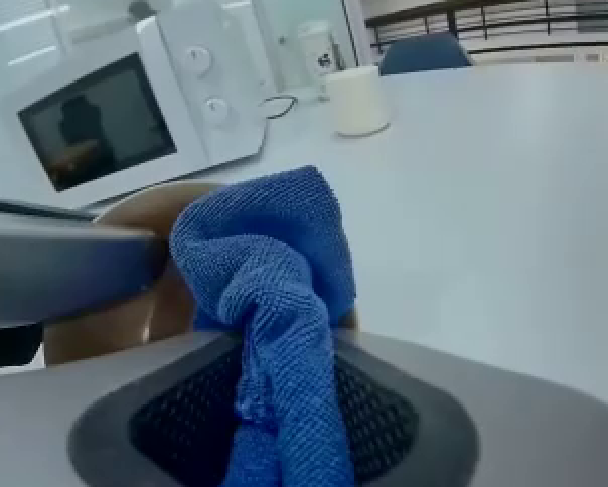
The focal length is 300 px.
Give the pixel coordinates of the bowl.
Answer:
[147, 316]

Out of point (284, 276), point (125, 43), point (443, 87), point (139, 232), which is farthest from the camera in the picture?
point (443, 87)

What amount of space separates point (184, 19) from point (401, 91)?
0.46m

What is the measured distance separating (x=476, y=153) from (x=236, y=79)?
32.4cm

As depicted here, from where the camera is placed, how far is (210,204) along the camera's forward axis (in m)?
0.10

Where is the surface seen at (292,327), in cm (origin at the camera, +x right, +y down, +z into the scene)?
(-0.3, 2.3, 8.4)

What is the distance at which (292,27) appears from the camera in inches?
61.98

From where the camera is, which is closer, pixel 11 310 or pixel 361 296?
pixel 11 310

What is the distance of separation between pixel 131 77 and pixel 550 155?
20.83 inches

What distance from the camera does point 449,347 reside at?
0.511 feet

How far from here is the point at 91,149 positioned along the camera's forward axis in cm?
41.1

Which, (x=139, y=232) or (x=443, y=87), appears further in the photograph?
(x=443, y=87)

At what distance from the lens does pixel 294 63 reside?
5.478 ft

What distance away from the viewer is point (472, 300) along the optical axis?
17.2 cm

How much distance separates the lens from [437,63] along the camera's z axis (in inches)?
37.34

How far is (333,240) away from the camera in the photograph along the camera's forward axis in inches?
4.21

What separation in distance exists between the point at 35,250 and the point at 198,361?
0.190 feet

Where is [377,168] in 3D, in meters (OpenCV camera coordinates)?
(0.085, -0.084, 0.335)

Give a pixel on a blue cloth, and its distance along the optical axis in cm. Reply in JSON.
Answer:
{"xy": [270, 339], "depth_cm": 8.7}
